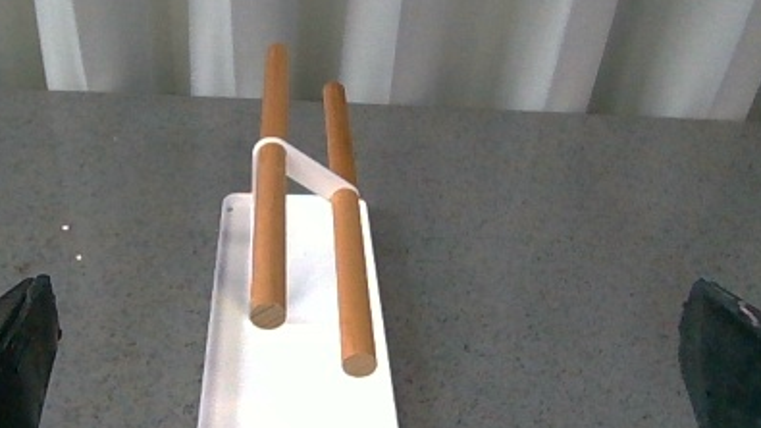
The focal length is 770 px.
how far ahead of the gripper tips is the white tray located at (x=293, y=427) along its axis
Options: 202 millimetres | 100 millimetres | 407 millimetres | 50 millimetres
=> 202 millimetres
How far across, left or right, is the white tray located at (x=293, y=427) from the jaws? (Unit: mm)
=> 6 millimetres to the left.
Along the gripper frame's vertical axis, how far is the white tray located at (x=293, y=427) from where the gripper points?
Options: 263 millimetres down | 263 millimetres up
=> 263 millimetres down
